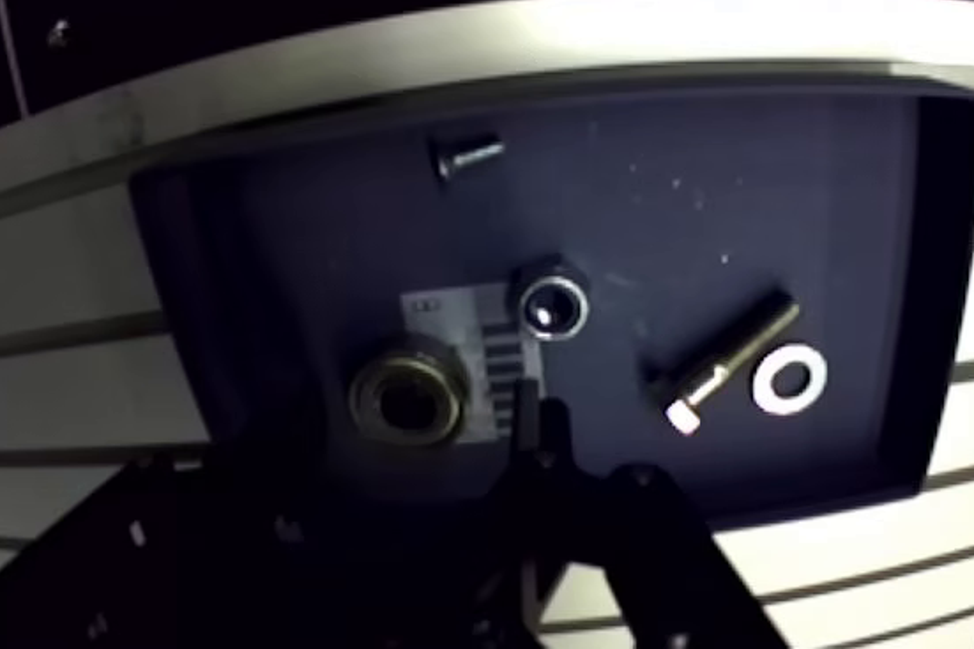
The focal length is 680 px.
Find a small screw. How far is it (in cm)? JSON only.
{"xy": [460, 158], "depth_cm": 15.5}
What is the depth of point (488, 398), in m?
0.194
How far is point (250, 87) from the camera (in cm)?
15.7
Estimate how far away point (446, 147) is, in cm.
15.7
